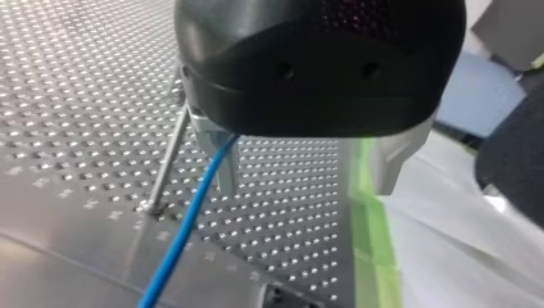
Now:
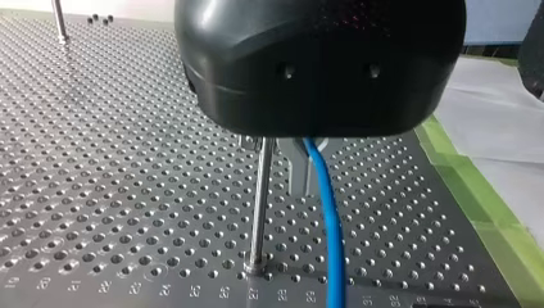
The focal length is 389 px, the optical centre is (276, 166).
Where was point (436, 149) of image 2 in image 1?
[360, 187]
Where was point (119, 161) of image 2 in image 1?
[81, 85]
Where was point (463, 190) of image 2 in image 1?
[364, 225]
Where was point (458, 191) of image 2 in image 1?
[359, 224]
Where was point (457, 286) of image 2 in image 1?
[313, 287]
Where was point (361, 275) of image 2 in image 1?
[239, 248]
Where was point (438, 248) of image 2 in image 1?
[315, 255]
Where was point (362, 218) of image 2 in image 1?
[265, 210]
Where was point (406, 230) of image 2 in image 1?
[296, 232]
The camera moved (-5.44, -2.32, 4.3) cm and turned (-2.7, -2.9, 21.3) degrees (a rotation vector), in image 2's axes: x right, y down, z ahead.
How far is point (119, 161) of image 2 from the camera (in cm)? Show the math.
In image 1: (81, 85)
Lens distortion: small
Without the rotation = (81, 85) rotated by (2.7, 2.9, -21.3) degrees = (85, 140)
Disparity in x = 85 - 119 = -34 px
Pixels from centre = 85 - 276 = -191 px
Depth = (focal length * move right - pixels from centre * move ahead) / disparity = (389 * (-5.44) - (-191) * 4.3) / (-34) = (-2116.16 - (-821.3)) / (-34) = -1294.86 / (-34) = 38.1 cm
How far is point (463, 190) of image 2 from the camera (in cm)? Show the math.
In image 1: (364, 225)
Lens distortion: small
Without the rotation = (364, 225) rotated by (2.7, 2.9, -21.3) degrees = (396, 168)
Disparity in x = 396 - 463 = -67 px
Pixels from centre = 396 - 276 = 120 px
Depth = (focal length * move right - pixels from centre * move ahead) / disparity = (389 * (-5.44) - 120 * 4.3) / (-67) = (-2116.16 - 516) / (-67) = -2632.16 / (-67) = 39.3 cm
